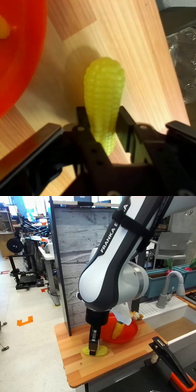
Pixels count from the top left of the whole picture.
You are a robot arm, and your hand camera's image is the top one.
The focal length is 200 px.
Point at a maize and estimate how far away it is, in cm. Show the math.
Position in the image: (104, 90)
Opposite edges: (84, 102), (119, 108)
Size in the image = sqrt((119 - 84)^2 + (108 - 102)^2) = 36 px
Physical size: about 2.6 cm
Distance = focal length * physical size / size in the image = 200 * 2.6 / 36 = 14.4 cm
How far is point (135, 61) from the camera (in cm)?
16.9
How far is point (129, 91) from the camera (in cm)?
18.0
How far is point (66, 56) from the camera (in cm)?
15.6
